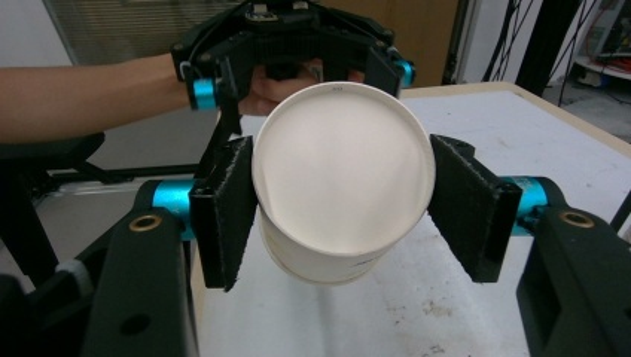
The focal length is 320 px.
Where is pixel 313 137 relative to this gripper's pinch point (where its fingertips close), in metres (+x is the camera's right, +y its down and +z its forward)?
(-0.009, -0.019, -0.010)

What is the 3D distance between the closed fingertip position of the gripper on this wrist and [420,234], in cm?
22.1

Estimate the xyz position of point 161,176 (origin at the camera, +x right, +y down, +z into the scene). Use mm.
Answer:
(-683, -8, 1436)

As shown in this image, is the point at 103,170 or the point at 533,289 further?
the point at 103,170

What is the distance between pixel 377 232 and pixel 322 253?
0.017 meters

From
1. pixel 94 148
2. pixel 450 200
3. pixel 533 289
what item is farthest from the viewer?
pixel 94 148

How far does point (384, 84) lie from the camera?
17.8cm

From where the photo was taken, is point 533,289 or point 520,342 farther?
point 520,342

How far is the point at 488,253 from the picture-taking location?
0.079 m

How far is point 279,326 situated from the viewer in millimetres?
238

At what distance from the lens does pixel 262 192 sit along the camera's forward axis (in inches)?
3.70

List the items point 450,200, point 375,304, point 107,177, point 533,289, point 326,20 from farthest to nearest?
point 107,177, point 375,304, point 326,20, point 450,200, point 533,289

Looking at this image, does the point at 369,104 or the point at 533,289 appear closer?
the point at 533,289

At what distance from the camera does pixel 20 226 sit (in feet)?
1.457

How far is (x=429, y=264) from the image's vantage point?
279mm

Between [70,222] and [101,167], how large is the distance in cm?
37.9

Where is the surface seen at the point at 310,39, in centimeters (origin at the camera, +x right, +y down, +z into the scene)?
(-0.3, -9.0, 20.9)

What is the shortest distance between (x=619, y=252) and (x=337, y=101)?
3.06 inches

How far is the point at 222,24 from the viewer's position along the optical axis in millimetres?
199

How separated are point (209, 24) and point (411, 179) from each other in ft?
0.534

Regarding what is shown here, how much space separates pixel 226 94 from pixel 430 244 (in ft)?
0.749

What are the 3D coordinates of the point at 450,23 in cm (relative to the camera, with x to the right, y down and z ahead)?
(73.6, -84.4, 175.0)

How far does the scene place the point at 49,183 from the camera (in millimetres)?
1349

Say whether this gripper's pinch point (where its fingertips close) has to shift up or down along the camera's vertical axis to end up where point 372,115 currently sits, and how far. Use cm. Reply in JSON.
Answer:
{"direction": "up", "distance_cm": 2.7}

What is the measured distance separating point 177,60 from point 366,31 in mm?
115

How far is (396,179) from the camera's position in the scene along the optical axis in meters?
0.099

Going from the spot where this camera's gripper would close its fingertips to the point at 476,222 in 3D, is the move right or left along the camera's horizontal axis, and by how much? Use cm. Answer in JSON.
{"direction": "right", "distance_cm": 3.1}
